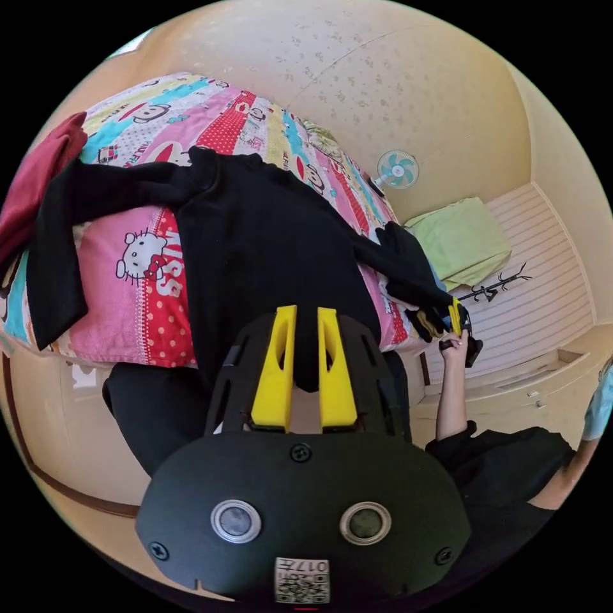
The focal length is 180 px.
**How much more distant from the viewpoint is the wall fan @ (396, 168) than point (267, 211)?
A: 80 cm
B: 144 cm**
A

**Estimate the distance between the camera and the black long sleeve @ (268, 242).
A: 57 cm
B: 190 cm
C: 104 cm
D: 31 cm**
D

**Estimate depth: point (228, 213).
A: 27 cm
B: 12 cm**
A

**Tell me which of point (333, 161) and point (271, 209) sits nearer to the lens.
A: point (271, 209)
B: point (333, 161)**
A

**quick check: point (191, 293) or point (257, 179) closer to cam?
A: point (191, 293)
B: point (257, 179)**
A

**In three-dimensional space, how far apart are the wall fan @ (396, 168) and point (257, 179)?
A: 30 cm
B: 52 cm
C: 88 cm
D: 148 cm**
D

**distance from point (228, 213) to the black long sleeve @ (268, 242)?
A: 9 cm
B: 5 cm
C: 2 cm
D: 18 cm**
A

**Quick one: depth of point (172, 418)?
A: 17 cm
B: 9 cm
C: 33 cm
D: 63 cm**
A

